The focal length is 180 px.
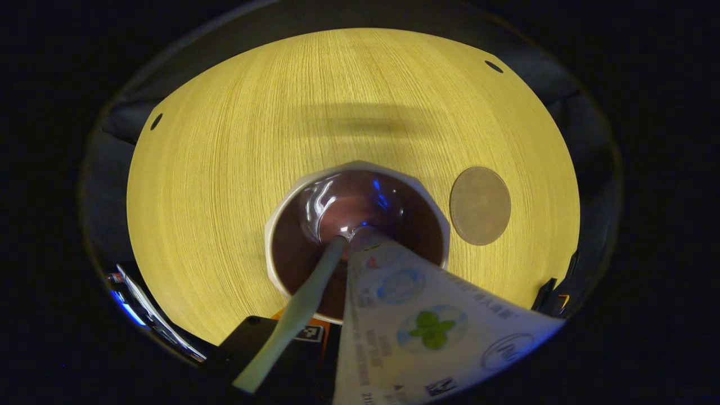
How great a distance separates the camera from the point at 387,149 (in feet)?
0.695

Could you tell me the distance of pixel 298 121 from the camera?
20.1 centimetres

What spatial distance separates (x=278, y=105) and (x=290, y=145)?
8.1 cm

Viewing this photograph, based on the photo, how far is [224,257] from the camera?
0.632ft

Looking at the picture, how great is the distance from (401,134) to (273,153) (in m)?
0.167

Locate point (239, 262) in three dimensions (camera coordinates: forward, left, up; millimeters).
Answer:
(194, 163, -89)

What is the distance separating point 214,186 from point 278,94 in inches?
6.97

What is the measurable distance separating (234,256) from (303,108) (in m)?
0.248

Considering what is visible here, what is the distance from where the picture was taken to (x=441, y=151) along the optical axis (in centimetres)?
21.8

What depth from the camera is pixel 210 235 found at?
0.191 metres

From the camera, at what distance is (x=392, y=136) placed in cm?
21.3

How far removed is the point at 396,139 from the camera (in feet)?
0.699

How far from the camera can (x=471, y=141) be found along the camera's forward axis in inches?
8.73

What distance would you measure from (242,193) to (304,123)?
13.0cm

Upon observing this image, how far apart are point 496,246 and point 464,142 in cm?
19.8

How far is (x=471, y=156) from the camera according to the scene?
0.222m

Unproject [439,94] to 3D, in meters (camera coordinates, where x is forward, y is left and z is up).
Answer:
(0.217, -0.129, 0.204)

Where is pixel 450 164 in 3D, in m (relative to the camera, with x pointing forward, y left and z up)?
(0.219, -0.125, 0.063)
